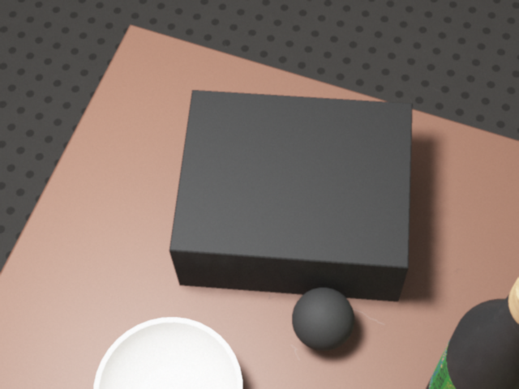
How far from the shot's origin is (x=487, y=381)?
49.7 cm

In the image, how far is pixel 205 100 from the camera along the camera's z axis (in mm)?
676

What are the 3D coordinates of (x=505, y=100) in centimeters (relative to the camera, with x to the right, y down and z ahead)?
(37.2, -14.2, 144.5)

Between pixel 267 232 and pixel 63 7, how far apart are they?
102.5 cm

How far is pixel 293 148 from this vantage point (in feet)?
2.154

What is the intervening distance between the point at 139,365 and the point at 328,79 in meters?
0.892

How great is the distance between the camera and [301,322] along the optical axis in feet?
2.084

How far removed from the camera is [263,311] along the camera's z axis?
2.218 ft

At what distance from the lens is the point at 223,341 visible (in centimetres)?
62.9

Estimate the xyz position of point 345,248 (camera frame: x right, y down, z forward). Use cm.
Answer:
(5.6, 3.5, 62.3)

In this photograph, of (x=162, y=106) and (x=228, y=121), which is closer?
(x=228, y=121)

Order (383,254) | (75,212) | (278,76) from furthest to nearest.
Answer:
(278,76) → (75,212) → (383,254)

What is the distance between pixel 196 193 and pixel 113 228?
95 mm

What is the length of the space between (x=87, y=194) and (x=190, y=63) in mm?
138

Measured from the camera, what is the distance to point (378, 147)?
655 mm

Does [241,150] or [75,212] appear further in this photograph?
[75,212]

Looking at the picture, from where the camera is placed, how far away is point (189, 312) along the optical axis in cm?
67.8
